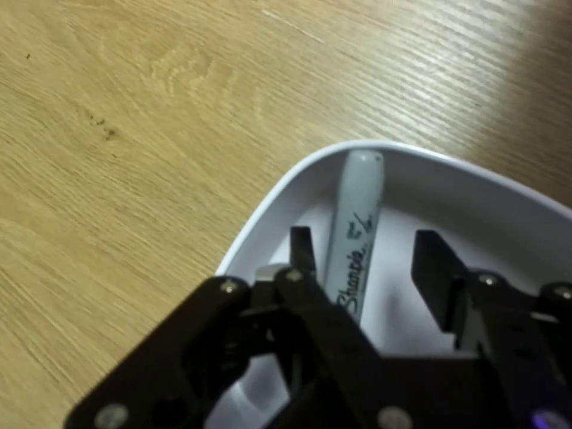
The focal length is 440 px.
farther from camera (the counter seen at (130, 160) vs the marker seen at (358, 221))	The counter
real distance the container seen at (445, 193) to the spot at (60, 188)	23.0 cm
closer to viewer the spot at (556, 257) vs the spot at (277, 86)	The spot at (556, 257)
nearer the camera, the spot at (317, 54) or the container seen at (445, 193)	The container seen at (445, 193)
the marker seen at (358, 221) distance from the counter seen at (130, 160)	15.9 cm
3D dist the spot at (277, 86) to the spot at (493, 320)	19.0 cm
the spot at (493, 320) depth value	9.9 cm
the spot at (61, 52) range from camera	28.2 cm
